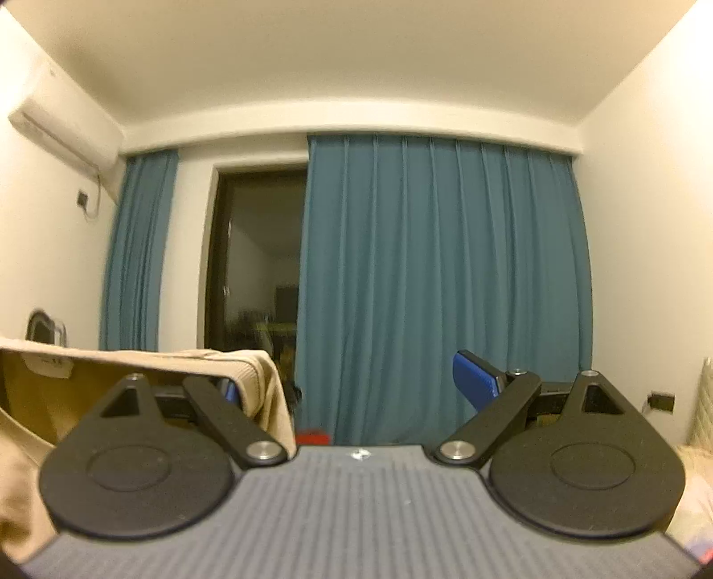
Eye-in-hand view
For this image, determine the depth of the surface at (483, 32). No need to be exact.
118 centimeters
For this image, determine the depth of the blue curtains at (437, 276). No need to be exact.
174 centimeters
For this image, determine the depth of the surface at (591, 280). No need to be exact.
169 centimeters
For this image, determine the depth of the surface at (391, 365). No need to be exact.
167 centimeters
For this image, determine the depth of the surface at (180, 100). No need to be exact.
157 centimeters
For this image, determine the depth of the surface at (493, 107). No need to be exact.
173 centimeters
